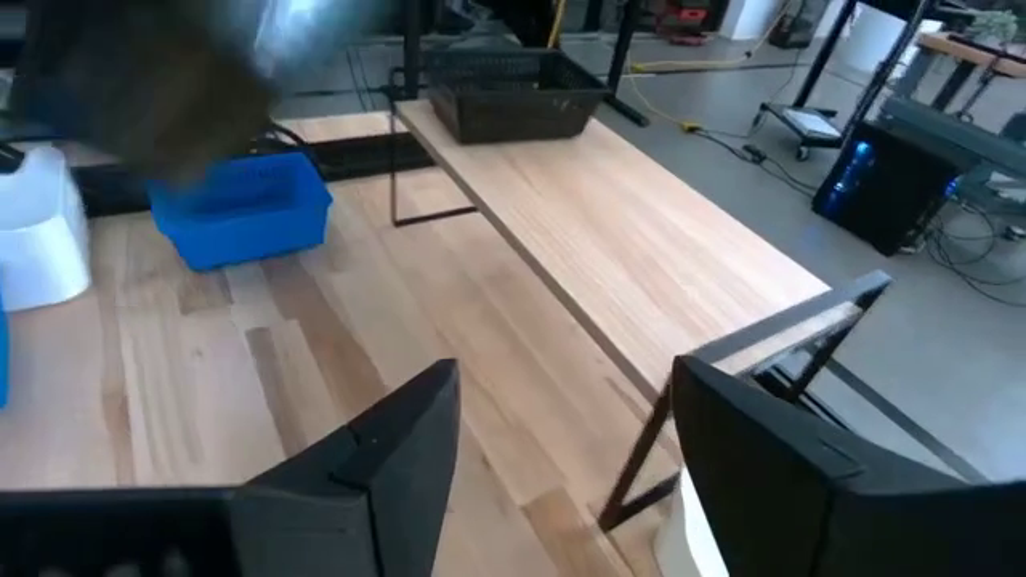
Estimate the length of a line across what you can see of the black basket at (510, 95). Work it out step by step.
Actual size ≈ 16.3 cm
Opposite edges: (430, 96), (603, 96)
Size in pixels = 603 - 430 = 173 px
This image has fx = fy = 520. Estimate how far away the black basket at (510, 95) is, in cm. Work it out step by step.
Distance from the camera = focal length · actual size / size in pixels = 520 · 16.3 / 173 = 49.0 cm
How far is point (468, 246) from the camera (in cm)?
60.9
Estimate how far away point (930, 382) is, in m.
1.828
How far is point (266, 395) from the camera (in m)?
0.414
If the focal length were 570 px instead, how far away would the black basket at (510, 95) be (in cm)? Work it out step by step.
Distance from the camera = focal length · actual size / size in pixels = 570 · 16.3 / 173 = 53.7 cm
